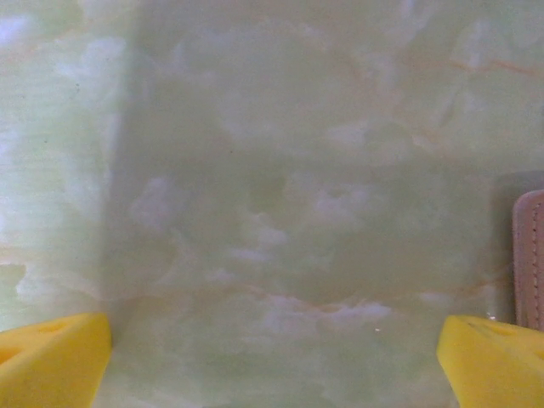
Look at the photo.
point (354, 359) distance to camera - 9 centimeters
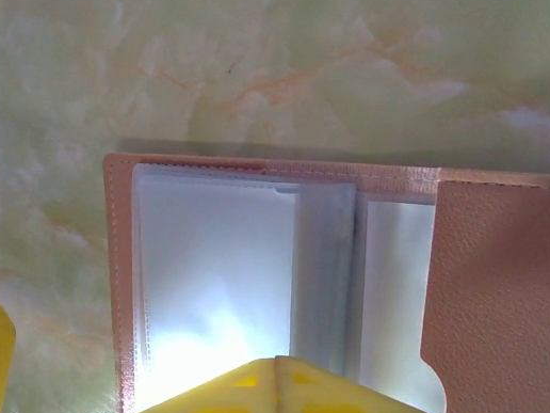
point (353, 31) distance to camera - 10 centimeters
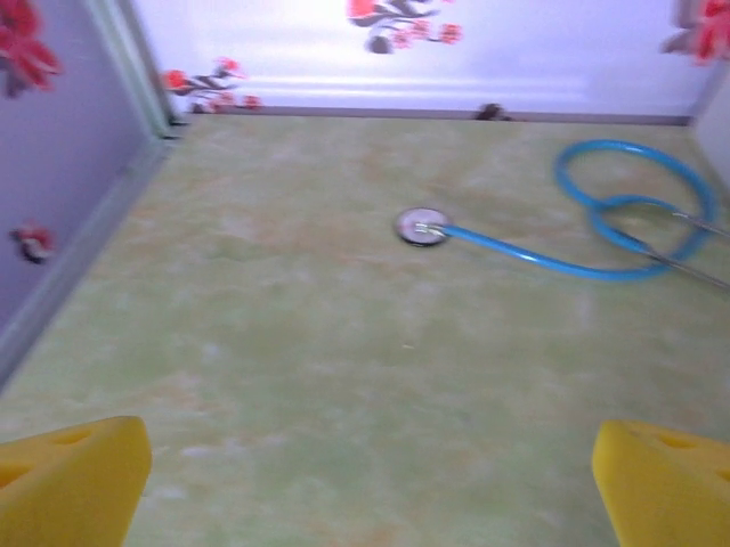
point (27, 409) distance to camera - 29 centimeters
